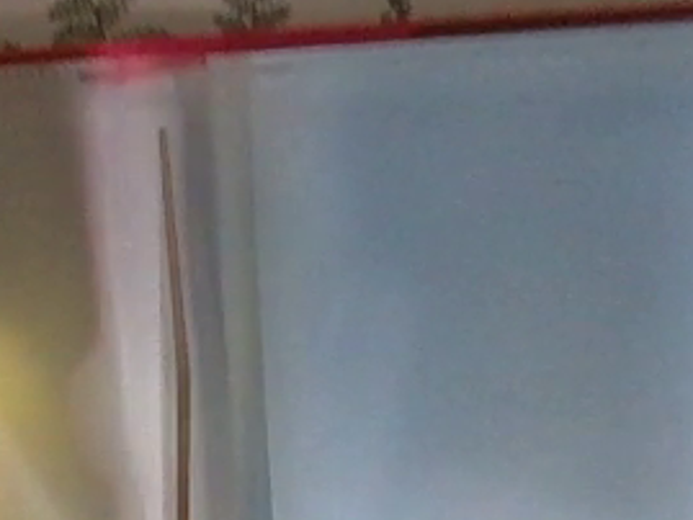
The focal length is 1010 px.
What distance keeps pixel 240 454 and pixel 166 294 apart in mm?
24

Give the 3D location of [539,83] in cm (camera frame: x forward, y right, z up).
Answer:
(11.2, 2.0, 1.9)

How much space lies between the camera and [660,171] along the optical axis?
108 mm

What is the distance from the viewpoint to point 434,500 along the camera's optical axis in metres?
0.126

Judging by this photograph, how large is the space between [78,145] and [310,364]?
0.150ft

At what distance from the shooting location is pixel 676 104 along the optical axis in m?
0.106

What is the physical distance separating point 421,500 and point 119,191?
58 millimetres

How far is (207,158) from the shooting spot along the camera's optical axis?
0.132 m

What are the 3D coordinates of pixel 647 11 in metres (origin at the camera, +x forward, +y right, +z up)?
(0.112, 0.031, 0.026)

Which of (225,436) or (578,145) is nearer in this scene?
(578,145)

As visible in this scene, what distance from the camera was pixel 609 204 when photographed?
0.362ft

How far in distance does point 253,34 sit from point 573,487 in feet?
0.219

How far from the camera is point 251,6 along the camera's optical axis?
0.423 feet

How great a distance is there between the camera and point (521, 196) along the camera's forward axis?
114 mm

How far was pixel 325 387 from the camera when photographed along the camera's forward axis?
0.425 feet

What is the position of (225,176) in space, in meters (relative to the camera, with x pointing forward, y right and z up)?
(0.131, -0.016, 0.011)

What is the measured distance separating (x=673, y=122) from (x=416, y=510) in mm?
55

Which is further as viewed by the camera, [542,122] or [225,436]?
[225,436]

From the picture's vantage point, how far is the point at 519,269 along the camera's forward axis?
0.116m

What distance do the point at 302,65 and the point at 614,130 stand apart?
37mm
